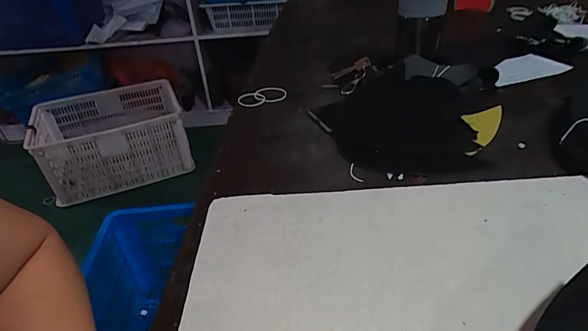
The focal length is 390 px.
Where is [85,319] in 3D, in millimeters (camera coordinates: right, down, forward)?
(-160, 119, 302)

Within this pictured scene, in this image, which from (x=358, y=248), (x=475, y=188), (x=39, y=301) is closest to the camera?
(x=39, y=301)

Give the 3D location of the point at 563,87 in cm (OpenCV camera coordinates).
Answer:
(42.5, -12.3, 61.9)

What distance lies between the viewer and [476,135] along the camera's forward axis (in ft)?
1.723

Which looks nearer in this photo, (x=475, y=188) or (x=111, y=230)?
(x=475, y=188)

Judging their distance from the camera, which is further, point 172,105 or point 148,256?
point 172,105

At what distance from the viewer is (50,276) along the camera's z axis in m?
0.310

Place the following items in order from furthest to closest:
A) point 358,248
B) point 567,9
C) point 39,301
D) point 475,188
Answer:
point 567,9, point 475,188, point 358,248, point 39,301

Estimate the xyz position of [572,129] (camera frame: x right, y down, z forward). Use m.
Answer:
(0.330, -0.042, 0.465)

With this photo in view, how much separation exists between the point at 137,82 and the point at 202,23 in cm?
39.6

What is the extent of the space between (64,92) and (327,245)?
1.715 metres

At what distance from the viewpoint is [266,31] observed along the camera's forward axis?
5.405 ft

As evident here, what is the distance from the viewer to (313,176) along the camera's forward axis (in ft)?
1.658

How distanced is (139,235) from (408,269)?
0.944 m

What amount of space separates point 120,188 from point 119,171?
0.275 ft

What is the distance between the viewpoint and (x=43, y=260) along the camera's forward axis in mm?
317

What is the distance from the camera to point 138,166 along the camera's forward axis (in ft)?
5.209

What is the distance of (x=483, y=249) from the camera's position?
37.9cm

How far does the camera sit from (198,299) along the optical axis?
1.158ft

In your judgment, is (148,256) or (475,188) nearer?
(475,188)

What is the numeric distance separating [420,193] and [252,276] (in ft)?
0.705

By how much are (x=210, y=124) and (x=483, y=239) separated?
5.512 ft

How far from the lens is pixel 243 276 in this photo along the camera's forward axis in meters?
0.373
